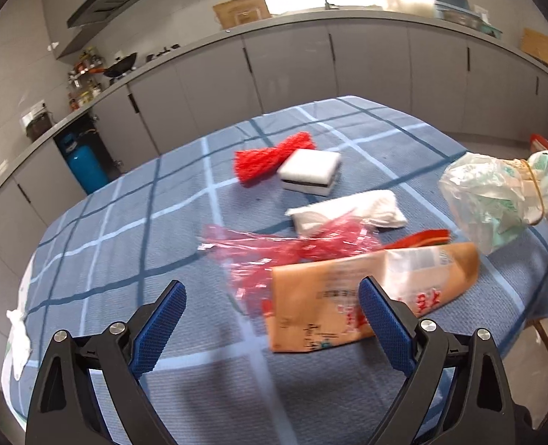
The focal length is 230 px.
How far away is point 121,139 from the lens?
1364 millimetres

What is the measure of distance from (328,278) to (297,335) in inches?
1.62

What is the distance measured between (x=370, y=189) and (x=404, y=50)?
1.14 metres

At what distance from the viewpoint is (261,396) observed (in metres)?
0.12

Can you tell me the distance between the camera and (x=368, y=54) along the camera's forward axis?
2.762 ft

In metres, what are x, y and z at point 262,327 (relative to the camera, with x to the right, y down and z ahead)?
(-0.008, 0.078, 0.158)

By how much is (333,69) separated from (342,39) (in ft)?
0.59

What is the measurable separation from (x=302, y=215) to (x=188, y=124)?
4.456 ft

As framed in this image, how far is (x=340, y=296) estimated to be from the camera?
0.426 ft

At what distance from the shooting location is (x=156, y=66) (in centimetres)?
97.7

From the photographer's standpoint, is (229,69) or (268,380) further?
(229,69)

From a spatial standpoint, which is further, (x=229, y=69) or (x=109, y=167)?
(x=109, y=167)

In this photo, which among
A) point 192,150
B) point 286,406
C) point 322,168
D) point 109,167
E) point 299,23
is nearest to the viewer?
point 286,406

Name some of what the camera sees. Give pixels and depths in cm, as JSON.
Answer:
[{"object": "brown packet", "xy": [346, 293], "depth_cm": 13.0}]

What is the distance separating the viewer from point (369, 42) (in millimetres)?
792

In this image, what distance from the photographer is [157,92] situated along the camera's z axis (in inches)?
43.54

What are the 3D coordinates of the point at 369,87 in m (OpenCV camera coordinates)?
(0.511, -0.712, 0.977)

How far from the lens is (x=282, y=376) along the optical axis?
128 mm
